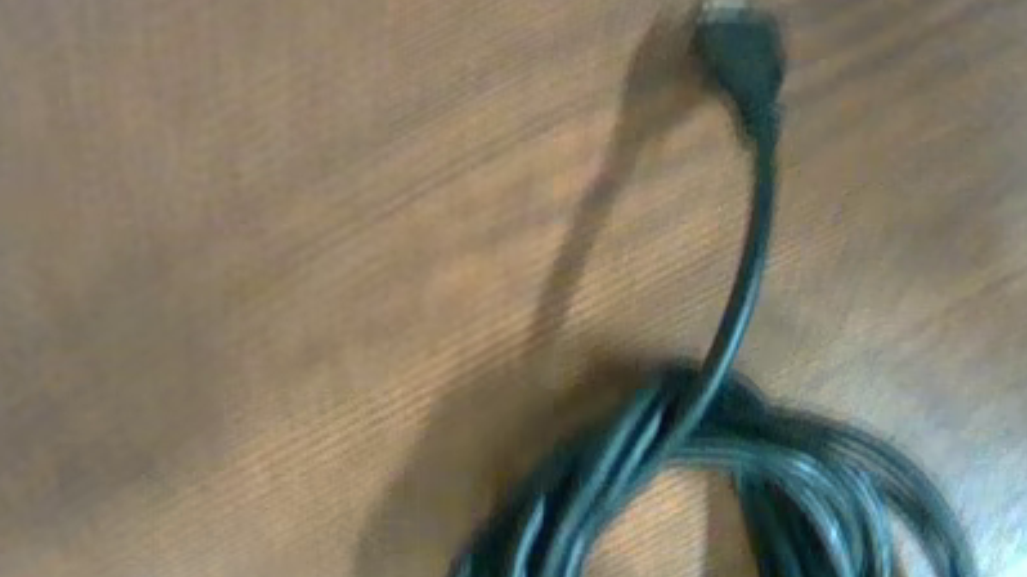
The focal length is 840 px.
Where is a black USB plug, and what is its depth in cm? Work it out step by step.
Position in the image: (740, 32)
Edges: (703, 64), (783, 64)
Size in the image = 783 - 703 = 80 px
Physical size: about 2.2 cm
Distance = focal length * physical size / size in the image = 840 * 2.2 / 80 = 23.1 cm
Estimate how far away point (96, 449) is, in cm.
21.1
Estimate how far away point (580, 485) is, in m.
0.20
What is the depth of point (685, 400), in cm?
20.8
